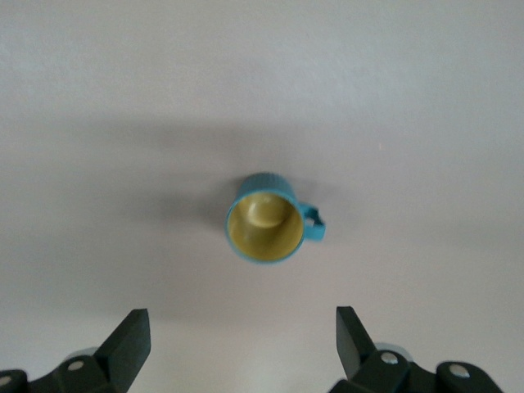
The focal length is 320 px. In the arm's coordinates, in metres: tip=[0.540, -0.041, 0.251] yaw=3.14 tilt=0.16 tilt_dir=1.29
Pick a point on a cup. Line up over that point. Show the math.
Cup: pixel (268, 224)
Spot straight below the gripper: (261, 195)
Offset right in the picture: about 0.007 m
Offset up in the picture: about -0.037 m
Picture right, in the arm's axes = (cos(yaw), sin(yaw)) = (cos(3.14), sin(3.14)) = (-1.000, 0.002)
Picture up, in the arm's axes = (-sin(yaw), cos(yaw)) = (-0.002, -1.000)
Move = offset right * picture right + offset up * picture up = 0.007 * (-1.000, 0.002) + (-0.037) * (-0.002, -1.000) = (-0.007, 0.037) m
New position = tip + move = (0.540, -0.041) + (-0.007, 0.037) = (0.533, -0.004) m
Length of the move = sqrt((-0.007)^2 + 0.037^2) = 0.038 m
Lined up before moving (within 0.02 m)? 0.038 >= 0.02, so no
